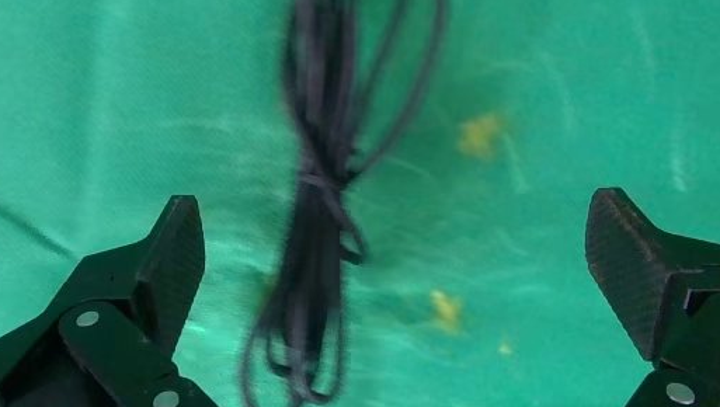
**Question:** Hey, which is nearer the camera, the point at (616, 284) or the point at (371, 98)?
**Answer:** The point at (616, 284).

**Question:** Judge whether the point at (215, 129) lies more than 10 cm away from the camera.
**Answer:** Yep.

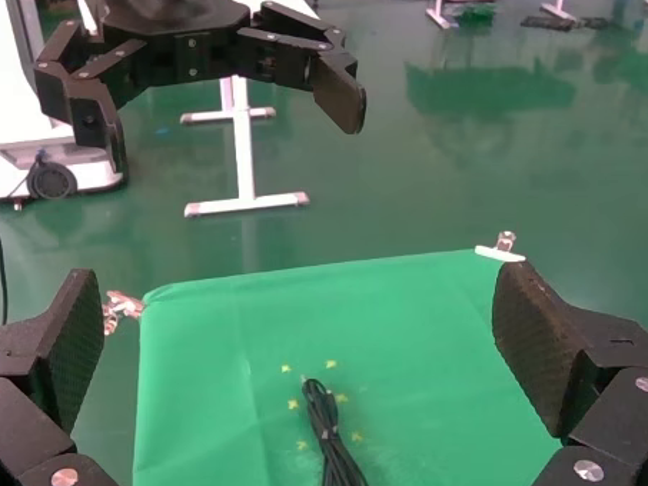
**Question:** Hey, which is nearer the camera, the point at (12, 408) or the point at (481, 425)?
**Answer:** The point at (12, 408).

**Question:** Judge whether the point at (261, 433) lies more than 100 cm away from the camera.
**Answer:** Nope.

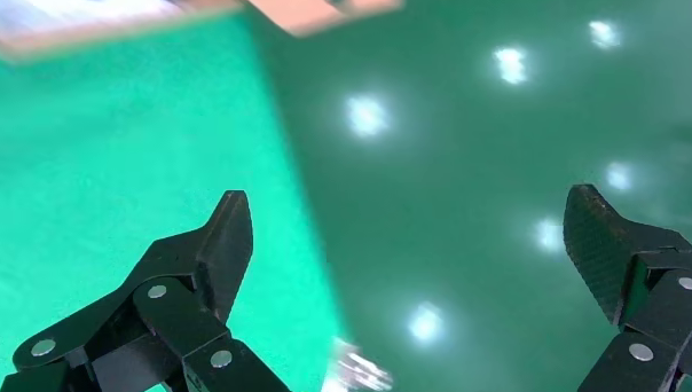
**Question:** Hey, which is nearer the camera, the point at (108, 330) or the point at (386, 25)?
**Answer:** The point at (108, 330).

**Question:** Judge whether the point at (295, 323) lies more than 30 cm away from the camera.
**Answer:** Yep.

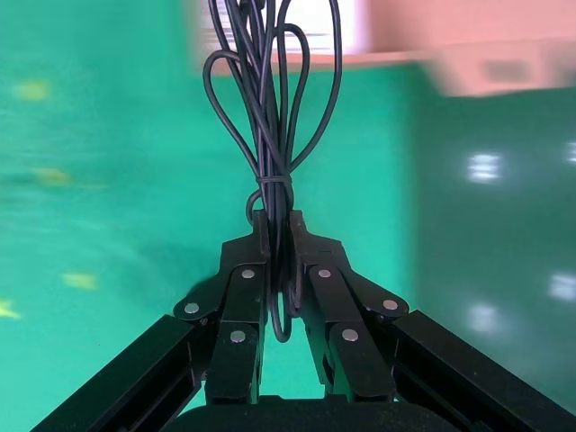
**Question:** Hey, which is nearer the camera, the point at (84, 373) or the point at (344, 84)?
**Answer:** The point at (84, 373).

**Question:** Judge whether the point at (121, 109) lies more than 70 cm away from the camera.
**Answer:** Nope.

